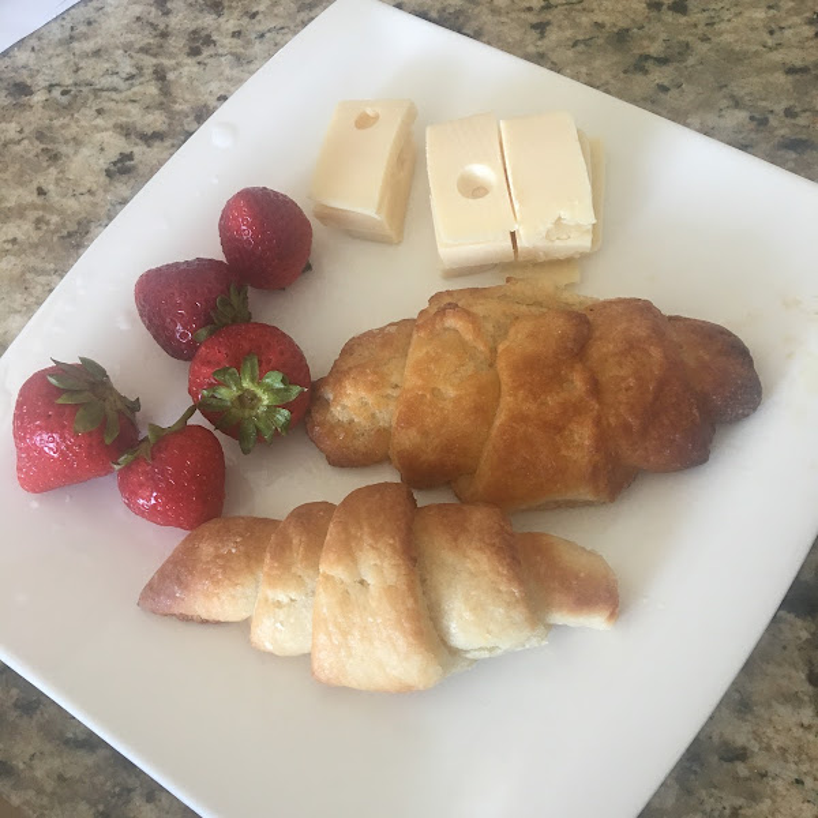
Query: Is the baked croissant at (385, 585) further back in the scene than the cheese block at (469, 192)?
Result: no
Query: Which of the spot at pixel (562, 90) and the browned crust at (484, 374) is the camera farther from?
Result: spot at pixel (562, 90)
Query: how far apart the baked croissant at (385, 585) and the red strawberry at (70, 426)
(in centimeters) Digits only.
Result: 10.7
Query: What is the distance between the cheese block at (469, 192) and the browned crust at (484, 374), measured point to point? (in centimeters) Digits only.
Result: 7.3
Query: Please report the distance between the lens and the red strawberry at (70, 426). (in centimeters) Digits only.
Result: 36.6
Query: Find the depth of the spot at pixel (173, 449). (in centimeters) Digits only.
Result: 36.4
